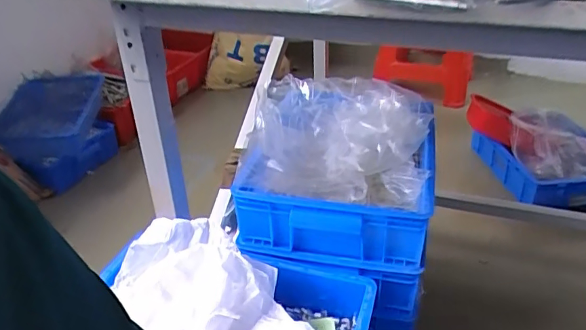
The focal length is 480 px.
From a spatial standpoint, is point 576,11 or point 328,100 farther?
point 328,100

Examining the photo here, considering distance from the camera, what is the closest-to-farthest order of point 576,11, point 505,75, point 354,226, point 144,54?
point 576,11 → point 144,54 → point 354,226 → point 505,75

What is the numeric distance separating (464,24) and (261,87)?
1.787 ft

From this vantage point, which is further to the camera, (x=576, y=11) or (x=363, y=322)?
(x=363, y=322)

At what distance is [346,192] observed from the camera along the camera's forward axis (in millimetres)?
752

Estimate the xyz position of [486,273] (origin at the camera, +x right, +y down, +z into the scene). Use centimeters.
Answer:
(46.9, 26.2, 115.8)

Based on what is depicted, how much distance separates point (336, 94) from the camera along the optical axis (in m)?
0.96

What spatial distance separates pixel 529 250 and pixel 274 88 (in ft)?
2.37

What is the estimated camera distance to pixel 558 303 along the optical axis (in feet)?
3.47

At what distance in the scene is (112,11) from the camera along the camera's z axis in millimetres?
573

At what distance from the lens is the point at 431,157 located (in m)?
0.93

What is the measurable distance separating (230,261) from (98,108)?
3.437 feet

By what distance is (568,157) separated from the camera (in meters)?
1.40

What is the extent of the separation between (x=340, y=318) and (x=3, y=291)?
60.4 centimetres

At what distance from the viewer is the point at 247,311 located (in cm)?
63.7

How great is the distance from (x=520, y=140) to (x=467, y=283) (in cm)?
53.4

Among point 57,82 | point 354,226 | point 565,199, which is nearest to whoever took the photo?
point 354,226

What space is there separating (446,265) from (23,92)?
53.70 inches

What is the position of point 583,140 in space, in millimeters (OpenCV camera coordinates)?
(842, -72, 1385)

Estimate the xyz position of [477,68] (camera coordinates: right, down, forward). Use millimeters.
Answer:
(870, -452, 2251)

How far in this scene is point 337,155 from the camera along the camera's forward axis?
0.85m

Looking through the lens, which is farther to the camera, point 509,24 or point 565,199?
point 565,199

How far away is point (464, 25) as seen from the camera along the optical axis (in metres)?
0.36
